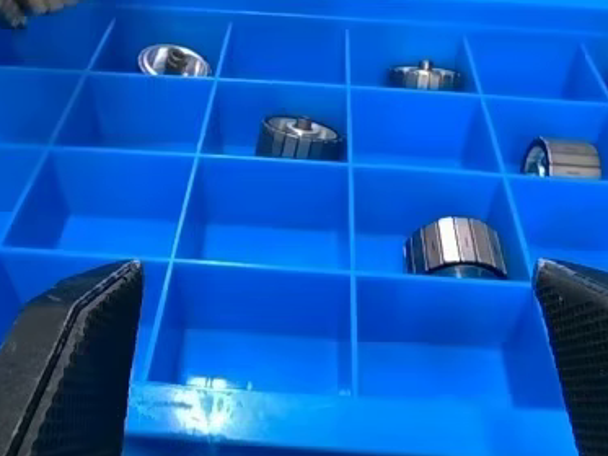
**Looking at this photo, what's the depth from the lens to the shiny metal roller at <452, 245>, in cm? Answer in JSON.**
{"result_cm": 20.9}

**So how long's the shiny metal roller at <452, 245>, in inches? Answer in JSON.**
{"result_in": 1.2}

